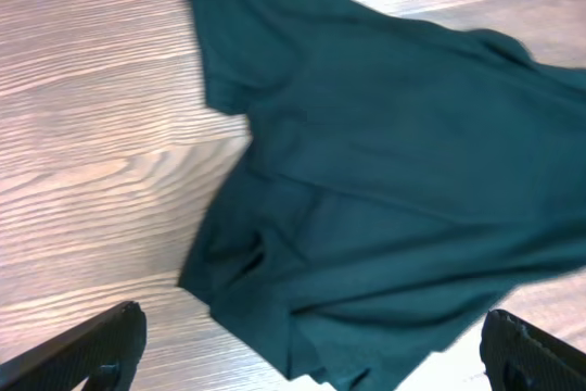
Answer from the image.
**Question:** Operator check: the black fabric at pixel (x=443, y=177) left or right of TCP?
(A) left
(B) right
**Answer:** (B)

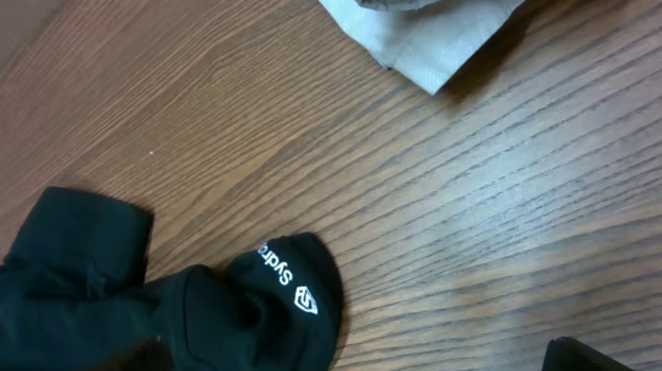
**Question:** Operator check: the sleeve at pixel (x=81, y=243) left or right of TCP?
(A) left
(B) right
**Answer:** (A)

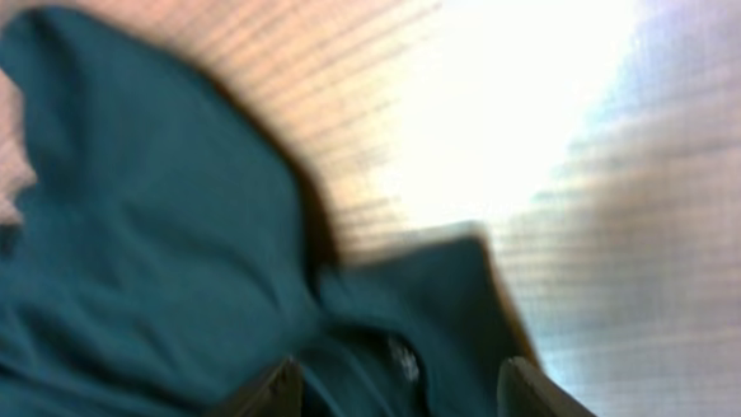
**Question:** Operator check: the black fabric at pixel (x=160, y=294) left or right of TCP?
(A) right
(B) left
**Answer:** (B)

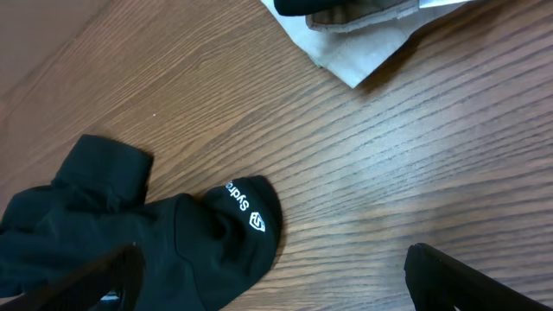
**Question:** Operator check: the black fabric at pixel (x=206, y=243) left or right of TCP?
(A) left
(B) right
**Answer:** (A)

